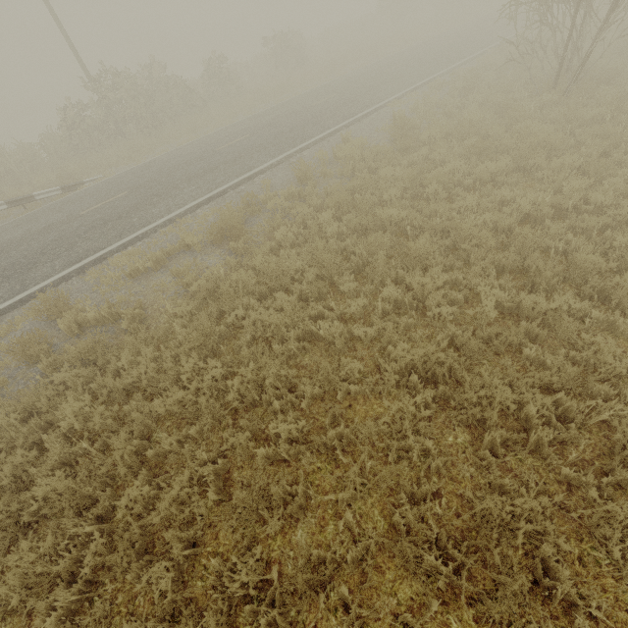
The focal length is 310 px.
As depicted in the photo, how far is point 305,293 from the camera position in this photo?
607 centimetres

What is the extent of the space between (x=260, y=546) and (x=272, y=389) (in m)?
1.87

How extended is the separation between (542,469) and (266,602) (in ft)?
10.6

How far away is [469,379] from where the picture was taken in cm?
374

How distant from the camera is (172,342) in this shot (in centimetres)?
597

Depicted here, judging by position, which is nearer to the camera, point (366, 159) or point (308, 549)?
point (308, 549)

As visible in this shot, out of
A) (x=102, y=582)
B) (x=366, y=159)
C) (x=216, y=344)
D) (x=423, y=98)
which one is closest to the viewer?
(x=102, y=582)

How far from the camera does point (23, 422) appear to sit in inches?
208

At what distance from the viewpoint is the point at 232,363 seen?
4.98 meters

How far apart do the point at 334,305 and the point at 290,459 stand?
2.57 metres

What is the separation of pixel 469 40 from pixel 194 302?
24837 mm

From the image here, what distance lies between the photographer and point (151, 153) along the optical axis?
1631 cm

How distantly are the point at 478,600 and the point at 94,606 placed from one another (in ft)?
12.3

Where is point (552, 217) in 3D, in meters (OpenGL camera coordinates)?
(5.01, 2.03, -6.59)

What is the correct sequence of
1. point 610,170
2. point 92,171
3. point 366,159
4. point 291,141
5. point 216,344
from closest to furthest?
point 216,344 < point 610,170 < point 366,159 < point 291,141 < point 92,171

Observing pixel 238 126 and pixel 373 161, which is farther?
pixel 238 126

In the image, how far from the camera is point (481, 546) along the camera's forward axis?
3.15 metres

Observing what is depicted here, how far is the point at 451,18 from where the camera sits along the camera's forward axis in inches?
1183

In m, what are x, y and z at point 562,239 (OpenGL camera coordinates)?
(4.60, 1.37, -5.80)

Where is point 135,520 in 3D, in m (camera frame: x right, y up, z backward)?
(-2.25, -2.61, -3.97)

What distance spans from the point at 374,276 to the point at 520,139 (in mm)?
6378

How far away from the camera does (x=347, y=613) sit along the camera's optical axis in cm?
300

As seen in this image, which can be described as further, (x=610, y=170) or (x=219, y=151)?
(x=219, y=151)
